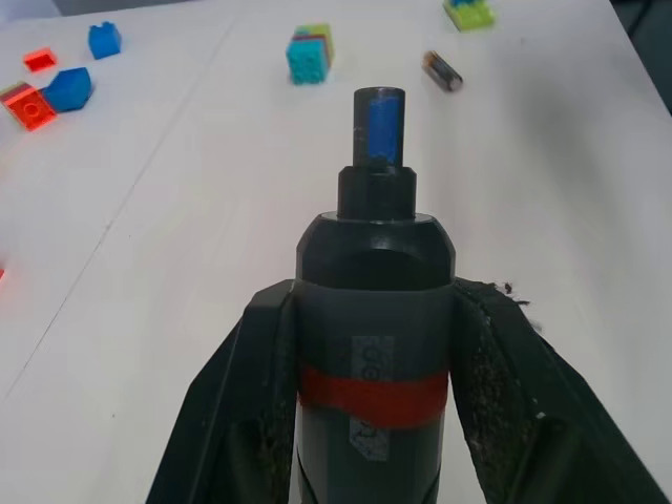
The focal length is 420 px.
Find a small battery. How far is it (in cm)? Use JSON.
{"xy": [442, 71], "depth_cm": 34.3}
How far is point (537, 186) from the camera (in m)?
0.265
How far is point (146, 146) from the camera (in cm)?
36.2
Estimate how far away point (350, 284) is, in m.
0.077
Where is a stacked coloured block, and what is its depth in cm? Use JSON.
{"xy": [310, 54], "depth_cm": 35.7}
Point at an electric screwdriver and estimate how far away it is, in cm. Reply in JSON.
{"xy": [376, 315], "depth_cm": 7.6}
